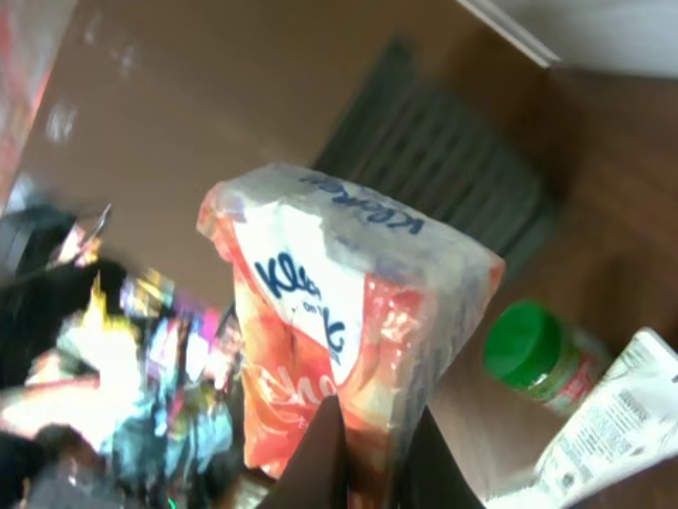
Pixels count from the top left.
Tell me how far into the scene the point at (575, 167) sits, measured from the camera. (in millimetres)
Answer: 567 millimetres
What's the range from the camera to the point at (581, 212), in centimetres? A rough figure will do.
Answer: 50 centimetres
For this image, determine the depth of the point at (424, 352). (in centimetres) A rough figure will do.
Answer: 7 centimetres
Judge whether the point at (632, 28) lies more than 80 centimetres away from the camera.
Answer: nope
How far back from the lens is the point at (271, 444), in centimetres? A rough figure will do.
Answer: 10 centimetres
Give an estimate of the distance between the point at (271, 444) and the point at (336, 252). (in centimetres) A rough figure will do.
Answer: 5 centimetres
